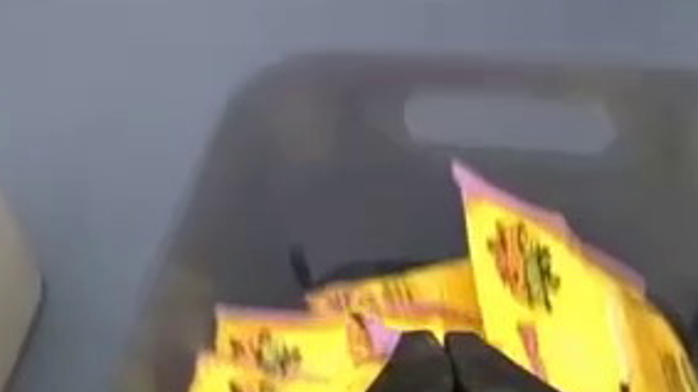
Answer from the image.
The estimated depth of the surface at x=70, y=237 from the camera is 28.6 centimeters.
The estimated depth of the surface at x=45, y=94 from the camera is 33.8 centimeters.
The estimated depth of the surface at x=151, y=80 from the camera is 33.5 centimeters.
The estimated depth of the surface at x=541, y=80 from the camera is 20.0 centimeters.
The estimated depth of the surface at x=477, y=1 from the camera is 34.2 centimeters.
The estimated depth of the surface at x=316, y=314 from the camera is 19.1 centimeters.
